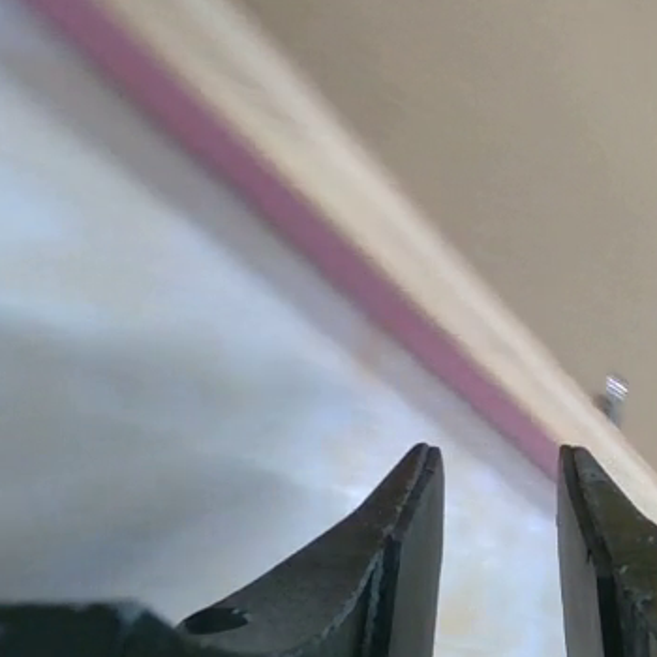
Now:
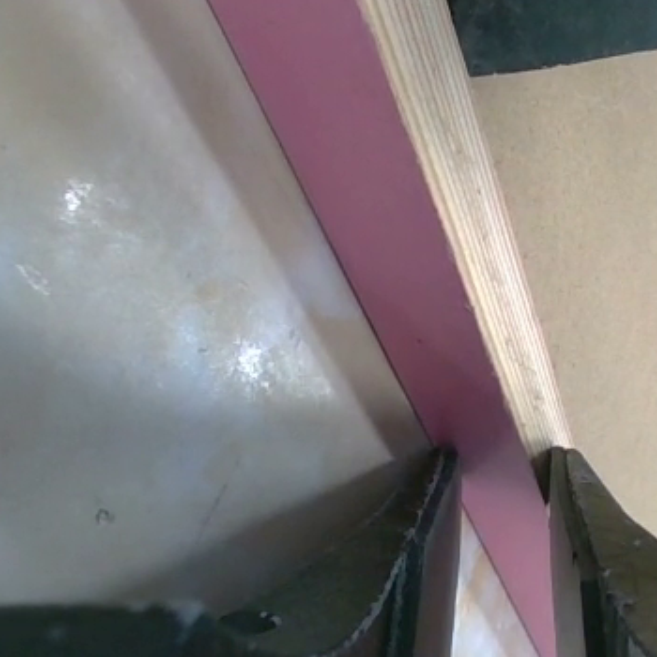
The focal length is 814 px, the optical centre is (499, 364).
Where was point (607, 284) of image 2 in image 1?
[513, 29]
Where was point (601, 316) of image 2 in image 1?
[511, 66]
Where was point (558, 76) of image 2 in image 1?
out of view
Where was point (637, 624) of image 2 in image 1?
on the gripper
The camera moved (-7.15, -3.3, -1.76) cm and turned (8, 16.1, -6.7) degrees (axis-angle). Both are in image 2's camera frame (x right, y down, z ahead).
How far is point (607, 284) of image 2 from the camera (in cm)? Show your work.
In image 1: (513, 29)
Lens distortion: small
With the camera's turn undone = (513, 29) rotated by (-8, -16.1, 6.7) degrees = (317, 139)
Parallax in x = 317 - 607 = -290 px
Pixels from centre = 317 - 499 = -182 px
Depth = (focal length * move right - pixels from centre * move ahead) / parallax = (814 * (-7.15) - (-182) * (-1.76)) / (-290) = (-5820.1 - 320.32) / (-290) = -6140.42 / (-290) = 21.2 cm
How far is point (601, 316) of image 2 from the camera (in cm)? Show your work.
In image 1: (511, 66)
Lens distortion: small
With the camera's turn undone = (511, 66) rotated by (-8, -16.1, 6.7) degrees = (310, 173)
Parallax in x = 310 - 601 = -291 px
Pixels from centre = 310 - 499 = -189 px
Depth = (focal length * move right - pixels from centre * move ahead) / parallax = (814 * (-7.15) - (-189) * (-1.76)) / (-291) = (-5820.1 - 332.64) / (-291) = -6152.74 / (-291) = 21.1 cm
